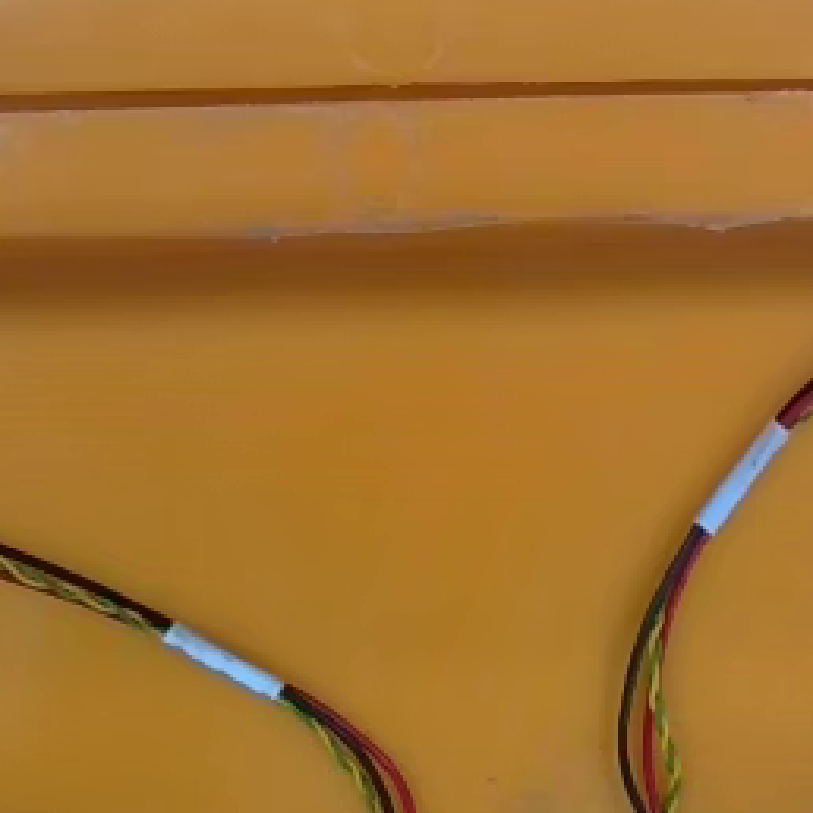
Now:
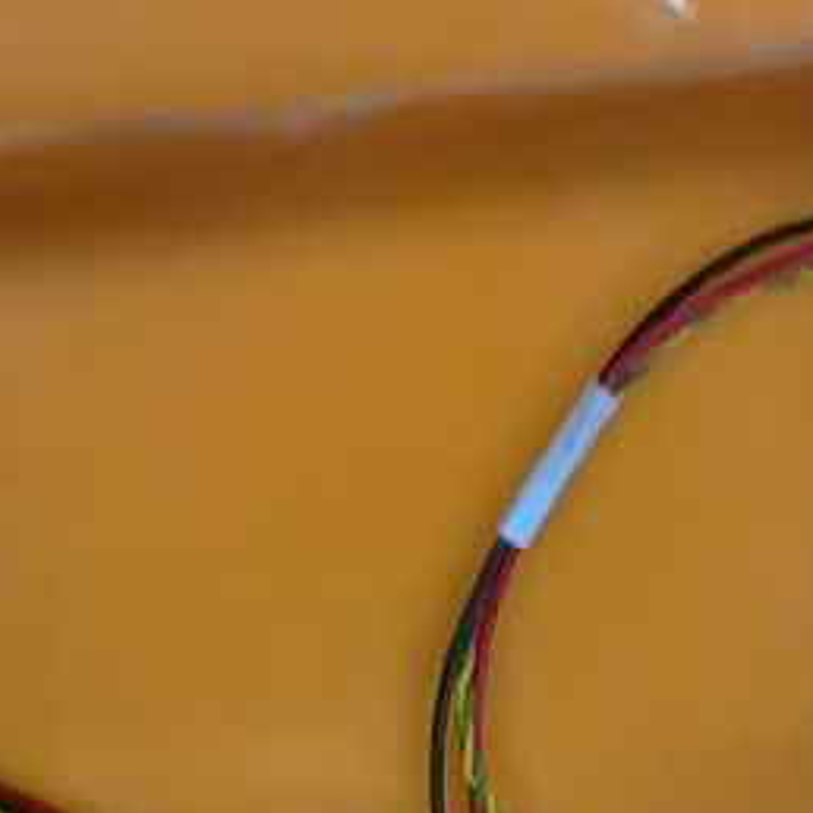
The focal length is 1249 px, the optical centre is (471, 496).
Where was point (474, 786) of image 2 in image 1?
[654, 711]
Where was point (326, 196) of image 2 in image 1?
[607, 275]
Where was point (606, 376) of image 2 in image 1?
[782, 417]
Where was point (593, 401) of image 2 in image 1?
[772, 434]
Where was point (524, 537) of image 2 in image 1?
[713, 527]
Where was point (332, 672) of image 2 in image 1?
[559, 618]
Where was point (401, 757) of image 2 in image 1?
[599, 689]
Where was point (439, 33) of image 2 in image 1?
out of view
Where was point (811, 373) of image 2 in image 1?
out of view
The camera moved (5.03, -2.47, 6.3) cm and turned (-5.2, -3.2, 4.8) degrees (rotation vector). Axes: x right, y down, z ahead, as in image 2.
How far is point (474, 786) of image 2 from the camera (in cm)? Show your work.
In image 1: (654, 711)
Lens distortion: small
With the camera's turn undone = (654, 711) rotated by (5.2, 3.2, -4.8) degrees = (736, 579)
Shift in x = 736 - 474 = 262 px
Pixels from centre = 736 - 471 = 265 px
Depth = (focal length * move right - pixels from centre * move ahead) / shift = (1249 * 5.03 - 265 * 6.3) / 262 = (6282.47 - 1669.5) / 262 = 4612.97 / 262 = 17.6 cm
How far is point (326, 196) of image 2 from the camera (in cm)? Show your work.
In image 1: (607, 275)
Lens distortion: small
With the camera's turn undone = (607, 275) rotated by (5.2, 3.2, -4.8) degrees = (657, 140)
Shift in x = 657 - 326 = 331 px
Pixels from centre = 657 - 471 = 186 px
Depth = (focal length * move right - pixels from centre * move ahead) / shift = (1249 * 5.03 - 186 * 6.3) / 331 = (6282.47 - 1171.8) / 331 = 5110.67 / 331 = 15.4 cm
